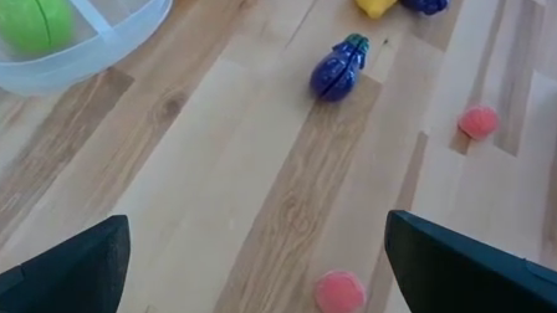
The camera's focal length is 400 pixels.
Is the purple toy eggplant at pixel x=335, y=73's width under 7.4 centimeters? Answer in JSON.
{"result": true}
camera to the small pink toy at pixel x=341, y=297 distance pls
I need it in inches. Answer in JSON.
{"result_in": 10}
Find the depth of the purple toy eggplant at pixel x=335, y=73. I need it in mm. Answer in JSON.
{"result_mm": 311}
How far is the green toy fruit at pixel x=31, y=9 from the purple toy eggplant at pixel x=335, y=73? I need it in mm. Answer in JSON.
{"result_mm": 222}
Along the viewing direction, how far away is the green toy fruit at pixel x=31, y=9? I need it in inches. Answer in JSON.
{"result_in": 11}
